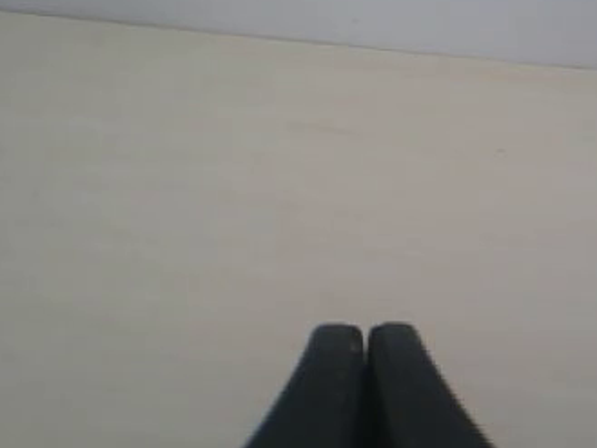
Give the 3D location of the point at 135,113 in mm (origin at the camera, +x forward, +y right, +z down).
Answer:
(574, -104, -71)

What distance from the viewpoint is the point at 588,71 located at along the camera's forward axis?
0.650 m

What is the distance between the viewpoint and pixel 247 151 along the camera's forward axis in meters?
0.541

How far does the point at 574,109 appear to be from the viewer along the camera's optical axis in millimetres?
599

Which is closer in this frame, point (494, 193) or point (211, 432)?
point (211, 432)

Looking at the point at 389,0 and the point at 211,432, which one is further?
the point at 389,0

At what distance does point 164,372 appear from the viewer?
1.293ft

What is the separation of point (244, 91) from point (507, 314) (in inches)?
10.14

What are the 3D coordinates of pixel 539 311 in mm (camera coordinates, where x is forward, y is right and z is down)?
(433, 117, 42)

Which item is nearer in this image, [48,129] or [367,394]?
[367,394]

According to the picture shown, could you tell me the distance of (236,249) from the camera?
46.3cm

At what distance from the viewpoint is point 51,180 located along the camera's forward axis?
50.8 centimetres

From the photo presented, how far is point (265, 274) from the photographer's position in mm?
448

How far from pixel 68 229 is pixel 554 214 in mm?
263

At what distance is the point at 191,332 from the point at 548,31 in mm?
382

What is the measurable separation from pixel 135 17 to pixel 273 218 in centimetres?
27.6

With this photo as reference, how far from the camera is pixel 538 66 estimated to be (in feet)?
2.148
